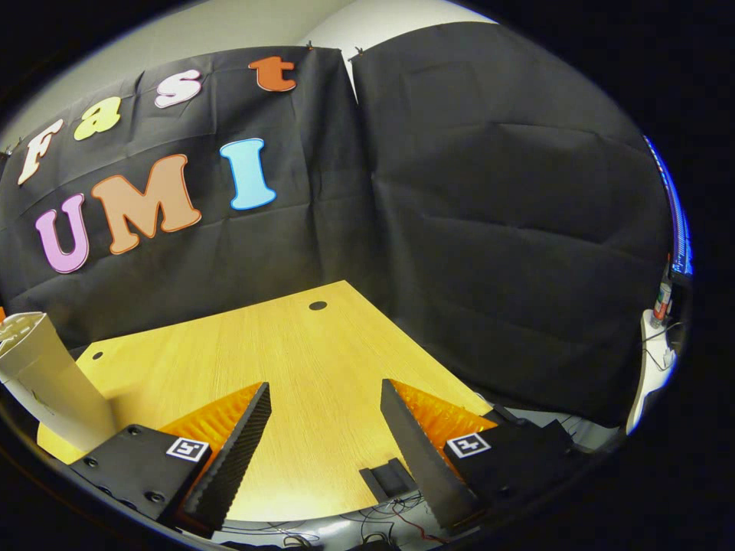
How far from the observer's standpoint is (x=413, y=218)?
34.87 inches

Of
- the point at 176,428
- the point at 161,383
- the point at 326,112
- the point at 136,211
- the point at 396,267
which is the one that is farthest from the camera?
the point at 396,267

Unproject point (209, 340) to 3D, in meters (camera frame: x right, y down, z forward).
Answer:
(-0.428, 0.197, 0.570)

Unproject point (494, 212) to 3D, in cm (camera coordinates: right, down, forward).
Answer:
(38.0, -21.4, 65.8)

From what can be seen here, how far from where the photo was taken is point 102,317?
487 millimetres

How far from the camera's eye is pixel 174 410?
31.3cm

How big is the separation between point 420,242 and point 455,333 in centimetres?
40.7

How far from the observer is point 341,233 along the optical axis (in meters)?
0.927

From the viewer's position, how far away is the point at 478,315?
0.816 metres

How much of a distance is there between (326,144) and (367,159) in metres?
0.177

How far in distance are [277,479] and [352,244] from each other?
87.8 cm

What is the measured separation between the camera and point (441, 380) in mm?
409

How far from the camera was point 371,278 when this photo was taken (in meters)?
1.056

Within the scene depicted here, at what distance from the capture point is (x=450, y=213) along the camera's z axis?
772 millimetres

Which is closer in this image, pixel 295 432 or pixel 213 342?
pixel 295 432

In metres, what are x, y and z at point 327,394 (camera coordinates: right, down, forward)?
(-0.064, 0.239, 0.398)

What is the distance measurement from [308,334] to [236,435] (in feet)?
1.785

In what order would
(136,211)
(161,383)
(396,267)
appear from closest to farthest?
(161,383) → (136,211) → (396,267)

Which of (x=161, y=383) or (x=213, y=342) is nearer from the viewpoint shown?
(x=161, y=383)

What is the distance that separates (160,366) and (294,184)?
0.759 metres

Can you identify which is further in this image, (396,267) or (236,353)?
(396,267)

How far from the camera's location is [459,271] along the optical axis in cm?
82.4

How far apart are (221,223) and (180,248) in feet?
0.534
